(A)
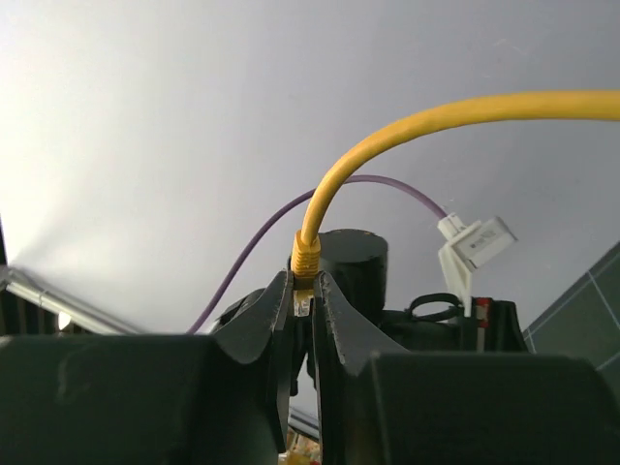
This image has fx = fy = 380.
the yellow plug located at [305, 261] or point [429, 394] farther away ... The yellow plug located at [305, 261].
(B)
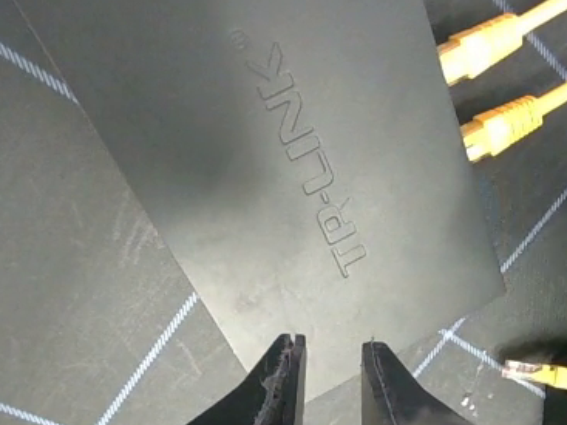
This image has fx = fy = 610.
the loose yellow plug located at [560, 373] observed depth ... 25.1 centimeters.
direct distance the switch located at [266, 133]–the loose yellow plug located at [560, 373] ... 17.1 centimeters.
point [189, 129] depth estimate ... 17.5 centimeters.
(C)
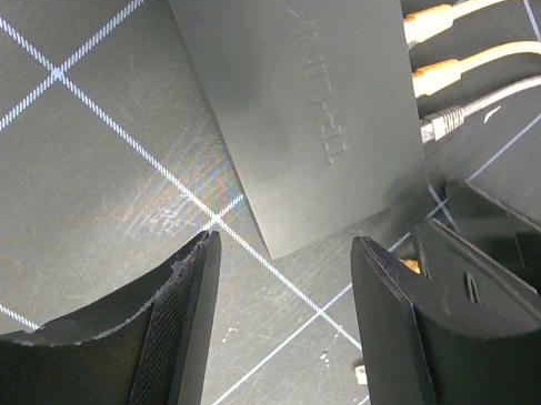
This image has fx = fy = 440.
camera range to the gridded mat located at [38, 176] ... 20.8 centimeters.
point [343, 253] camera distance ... 28.0 centimeters.
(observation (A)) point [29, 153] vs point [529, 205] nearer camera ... Point [529, 205].
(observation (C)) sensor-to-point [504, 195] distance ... 30.1 centimeters.
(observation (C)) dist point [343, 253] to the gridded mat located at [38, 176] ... 17.7 centimeters.
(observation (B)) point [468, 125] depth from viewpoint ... 21.0 centimeters.
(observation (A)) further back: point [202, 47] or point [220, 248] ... Point [220, 248].
